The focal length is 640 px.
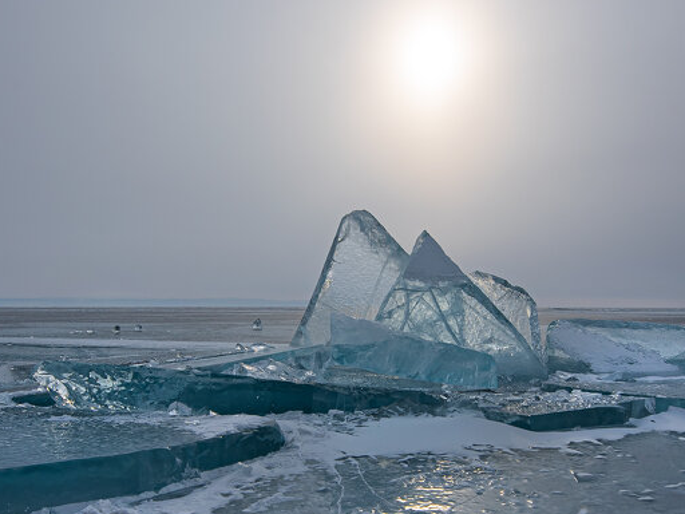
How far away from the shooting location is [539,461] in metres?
2.30

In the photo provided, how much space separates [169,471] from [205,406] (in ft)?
3.32

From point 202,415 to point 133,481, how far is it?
0.89 metres

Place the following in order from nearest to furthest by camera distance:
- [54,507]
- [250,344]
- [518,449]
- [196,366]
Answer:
[54,507], [518,449], [196,366], [250,344]

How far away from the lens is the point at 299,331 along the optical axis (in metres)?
4.75

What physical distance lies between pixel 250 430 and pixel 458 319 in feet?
7.74

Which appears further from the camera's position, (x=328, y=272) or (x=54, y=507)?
(x=328, y=272)

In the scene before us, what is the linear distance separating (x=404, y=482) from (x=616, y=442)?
111 cm

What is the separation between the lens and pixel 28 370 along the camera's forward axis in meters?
4.70

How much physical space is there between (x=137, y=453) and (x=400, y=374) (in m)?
2.40

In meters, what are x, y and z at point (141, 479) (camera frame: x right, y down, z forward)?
(-0.61, 0.68, 1.85)

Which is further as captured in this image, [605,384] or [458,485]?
[605,384]

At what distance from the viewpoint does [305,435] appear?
269cm

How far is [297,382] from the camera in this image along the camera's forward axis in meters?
3.16

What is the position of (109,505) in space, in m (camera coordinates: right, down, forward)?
(-0.67, 0.72, 1.73)

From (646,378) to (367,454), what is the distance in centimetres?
348

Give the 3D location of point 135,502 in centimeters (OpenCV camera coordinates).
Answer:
(-60, 72, 177)

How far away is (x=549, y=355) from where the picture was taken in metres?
5.46

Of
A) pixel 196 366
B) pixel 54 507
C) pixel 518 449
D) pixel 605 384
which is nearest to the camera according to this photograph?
pixel 54 507

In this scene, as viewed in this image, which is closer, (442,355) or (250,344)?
(442,355)

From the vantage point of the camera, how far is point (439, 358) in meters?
3.94

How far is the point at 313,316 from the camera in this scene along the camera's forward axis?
15.1 feet

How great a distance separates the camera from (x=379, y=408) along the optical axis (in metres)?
3.17
